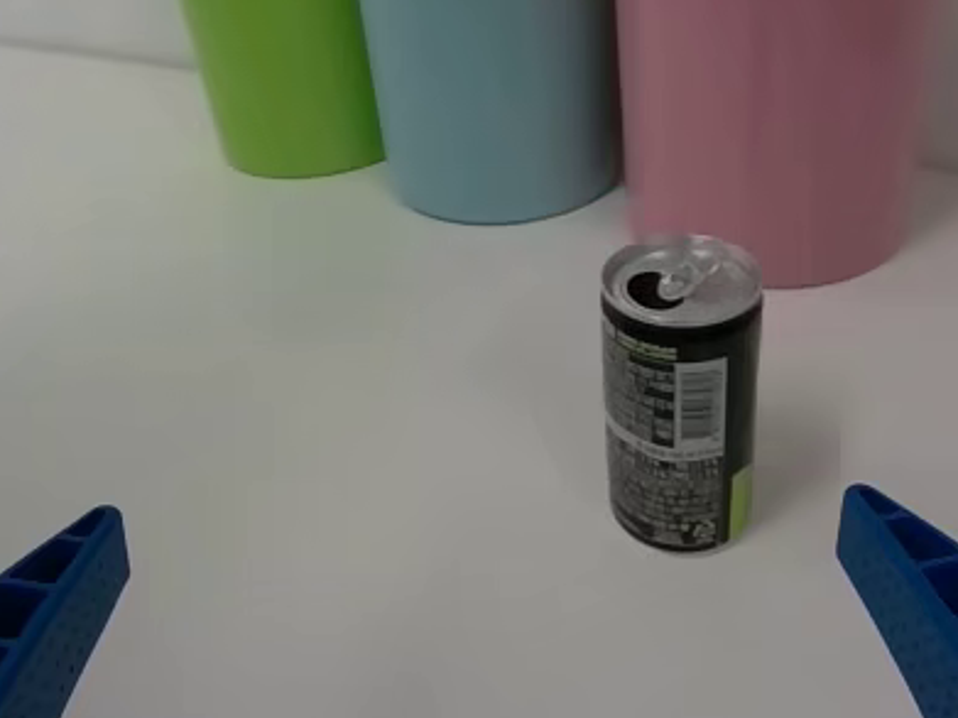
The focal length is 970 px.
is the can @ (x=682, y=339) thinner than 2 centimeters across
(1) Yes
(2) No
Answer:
2
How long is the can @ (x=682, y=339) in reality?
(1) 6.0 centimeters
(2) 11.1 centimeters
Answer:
2
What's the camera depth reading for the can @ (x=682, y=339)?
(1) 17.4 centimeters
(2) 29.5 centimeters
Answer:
2
